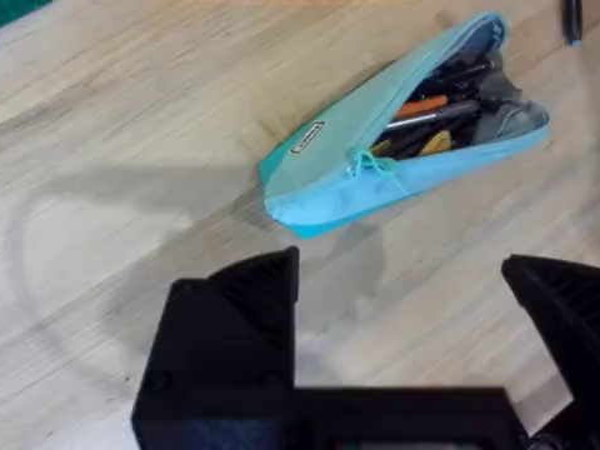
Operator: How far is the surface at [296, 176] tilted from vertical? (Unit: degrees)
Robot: ~23 deg.
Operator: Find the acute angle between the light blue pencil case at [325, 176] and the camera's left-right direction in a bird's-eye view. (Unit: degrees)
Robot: ~28 deg.
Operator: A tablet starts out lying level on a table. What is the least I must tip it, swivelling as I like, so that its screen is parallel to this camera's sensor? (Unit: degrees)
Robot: ~15 deg.
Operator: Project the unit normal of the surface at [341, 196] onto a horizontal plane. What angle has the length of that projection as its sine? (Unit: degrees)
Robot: ~66 deg.
